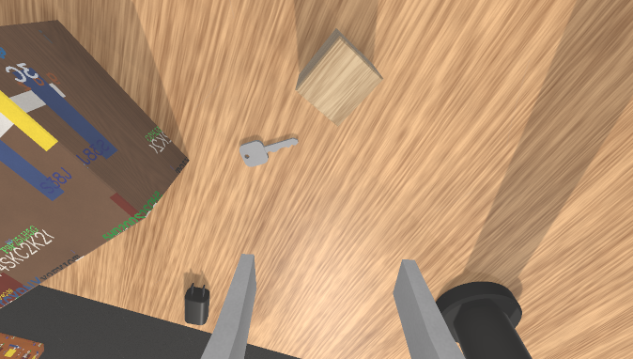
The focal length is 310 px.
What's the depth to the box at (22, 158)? 175 mm
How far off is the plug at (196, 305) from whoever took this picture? 341 mm
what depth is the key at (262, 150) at 261 mm
